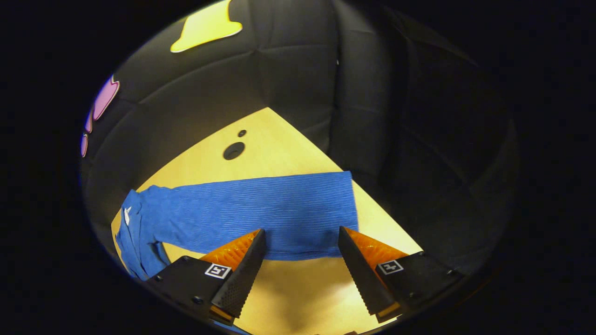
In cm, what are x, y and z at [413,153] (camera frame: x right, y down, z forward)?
(40.9, -7.0, 41.2)

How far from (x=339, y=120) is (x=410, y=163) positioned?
13.73 inches

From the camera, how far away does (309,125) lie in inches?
22.48

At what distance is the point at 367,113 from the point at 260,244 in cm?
57.2

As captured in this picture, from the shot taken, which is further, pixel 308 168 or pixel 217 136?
pixel 217 136

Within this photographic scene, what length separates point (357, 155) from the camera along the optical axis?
657 millimetres

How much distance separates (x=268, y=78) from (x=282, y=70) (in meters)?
0.049

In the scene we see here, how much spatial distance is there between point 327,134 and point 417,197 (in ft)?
1.653

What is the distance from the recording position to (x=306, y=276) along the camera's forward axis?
13.2 cm

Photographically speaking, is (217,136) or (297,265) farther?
(217,136)

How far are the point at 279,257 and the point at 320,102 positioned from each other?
550mm

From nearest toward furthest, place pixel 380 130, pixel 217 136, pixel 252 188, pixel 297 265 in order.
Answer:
pixel 297 265 → pixel 252 188 → pixel 217 136 → pixel 380 130

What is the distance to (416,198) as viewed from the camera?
0.430 meters

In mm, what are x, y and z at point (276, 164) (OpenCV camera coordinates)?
(-40, -14, 262)

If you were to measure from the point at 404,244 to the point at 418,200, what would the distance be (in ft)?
1.416

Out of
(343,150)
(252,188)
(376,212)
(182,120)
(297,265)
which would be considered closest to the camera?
(297,265)

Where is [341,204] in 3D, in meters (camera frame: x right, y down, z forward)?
(0.055, 0.049, 0.184)

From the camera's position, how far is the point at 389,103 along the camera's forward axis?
0.408 metres

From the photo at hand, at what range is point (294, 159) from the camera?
10.36 inches

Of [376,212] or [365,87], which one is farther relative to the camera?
[365,87]

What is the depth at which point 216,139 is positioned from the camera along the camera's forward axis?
14.12 inches

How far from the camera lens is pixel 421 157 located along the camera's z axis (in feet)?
1.249

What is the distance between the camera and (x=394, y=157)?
0.511 metres
